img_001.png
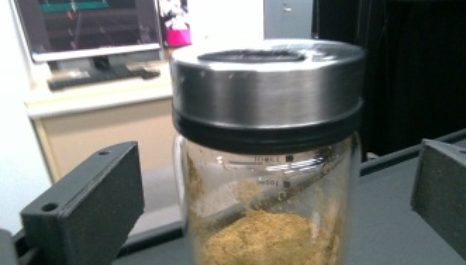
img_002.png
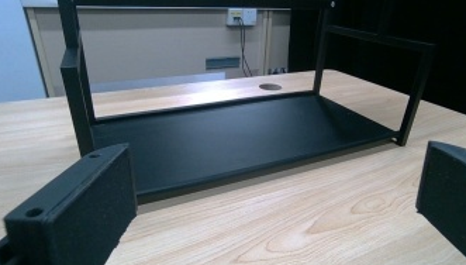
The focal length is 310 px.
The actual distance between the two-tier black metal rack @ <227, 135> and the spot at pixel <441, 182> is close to 0.32 m.
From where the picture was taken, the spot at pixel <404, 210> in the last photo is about 0.29 m away.
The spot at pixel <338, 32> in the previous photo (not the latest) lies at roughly 1.37 m from the camera.
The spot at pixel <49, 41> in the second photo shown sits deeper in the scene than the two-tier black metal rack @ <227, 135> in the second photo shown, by 0.99 m.
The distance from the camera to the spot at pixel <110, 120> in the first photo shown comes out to 1.32 m.
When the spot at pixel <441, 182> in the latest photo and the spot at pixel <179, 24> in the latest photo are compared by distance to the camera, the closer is the spot at pixel <441, 182> in the latest photo.
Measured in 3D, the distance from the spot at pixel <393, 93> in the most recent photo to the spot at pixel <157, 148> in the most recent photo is 0.52 m.
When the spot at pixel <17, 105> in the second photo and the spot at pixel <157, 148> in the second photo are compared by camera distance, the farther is the spot at pixel <17, 105> in the second photo.
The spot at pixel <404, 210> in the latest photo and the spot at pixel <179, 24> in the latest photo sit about 1.53 m from each other.
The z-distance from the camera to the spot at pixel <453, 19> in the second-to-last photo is 1.13 m.
